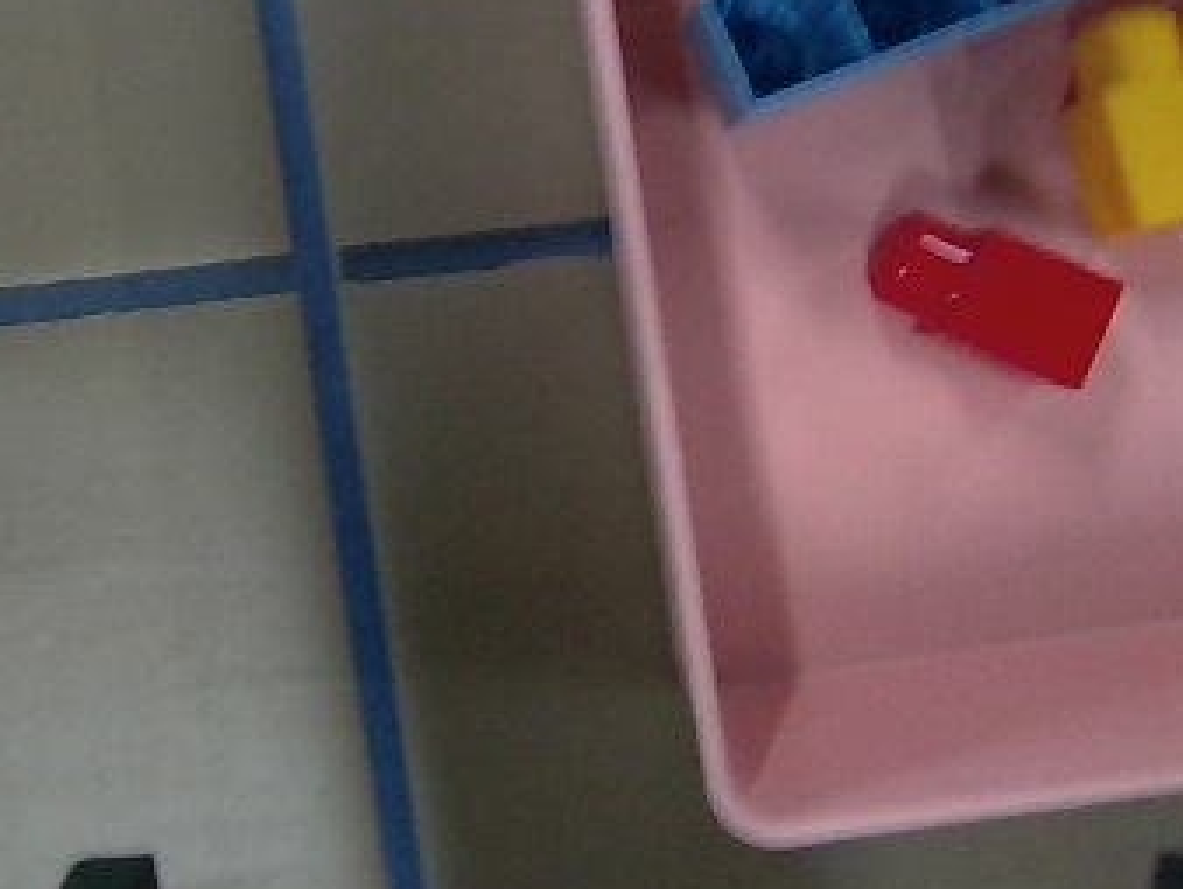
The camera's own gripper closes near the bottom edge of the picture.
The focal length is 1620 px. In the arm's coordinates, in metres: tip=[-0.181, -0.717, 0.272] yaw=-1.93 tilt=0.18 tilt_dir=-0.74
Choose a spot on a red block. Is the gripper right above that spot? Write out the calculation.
Red block: at (995, 292)
Where the gripper would land: (528, 570)
Gap right in the picture ≈ 0.119 m
Gap up in the picture ≈ 0.071 m
Picture right, in the arm's axes = (cos(yaw), sin(yaw)) = (cos(-1.93), sin(-1.93)) = (-0.352, -0.936)
Picture up, in the arm's axes = (-sin(yaw), cos(yaw)) = (0.936, -0.352)
Move = gap right × picture right + gap up × picture up = 0.119 × (-0.352, -0.936) + 0.071 × (0.936, -0.352) = (0.025, -0.136) m
Goal = tip + move = (-0.181, -0.717) + (0.025, -0.136) = (-0.156, -0.853) m
Length of the move = √(0.025² + (-0.136)²) = 0.138 m
Lined up (within 0.02 m)? 0.138 ≥ 0.02, so no
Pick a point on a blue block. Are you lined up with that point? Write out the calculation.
Blue block: at (831, 12)
Where the gripper would land: (528, 570)
Gap right in the picture ≈ 0.075 m
Gap up in the picture ≈ 0.140 m
Picture right, in the arm's axes = (cos(yaw), sin(yaw)) = (cos(-1.93), sin(-1.93)) = (-0.352, -0.936)
Picture up, in the arm's axes = (-sin(yaw), cos(yaw)) = (0.936, -0.352)
Move = gap right × picture right + gap up × picture up = 0.075 × (-0.352, -0.936) + 0.140 × (0.936, -0.352) = (0.105, -0.119) m
Goal = tip + move = (-0.181, -0.717) + (0.105, -0.119) = (-0.076, -0.836) m
Length of the move = √(0.105² + (-0.119)²) = 0.159 m
Lined up (within 0.02 m)? 0.159 ≥ 0.02, so no
